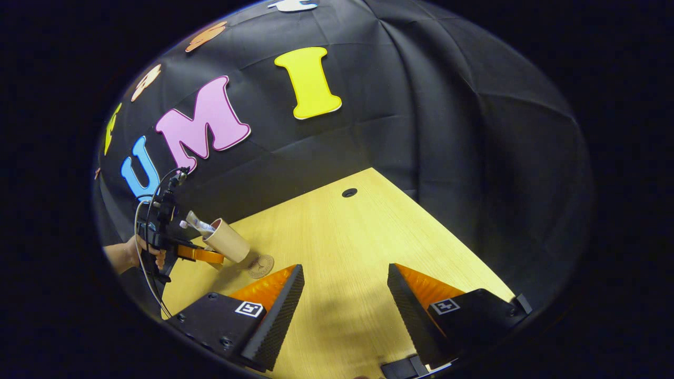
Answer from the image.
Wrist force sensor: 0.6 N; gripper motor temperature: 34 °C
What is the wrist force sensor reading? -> 0.6 N
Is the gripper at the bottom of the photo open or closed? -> It's open
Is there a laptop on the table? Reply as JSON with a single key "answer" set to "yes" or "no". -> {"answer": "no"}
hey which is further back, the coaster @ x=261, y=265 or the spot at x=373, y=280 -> The coaster @ x=261, y=265.
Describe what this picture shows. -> A fisheye view shows an open gripper with black and orange fingers over a light wooden table, where a tilted cup sits next to another gripper on the left, with colorful letters on a black cloth behind.
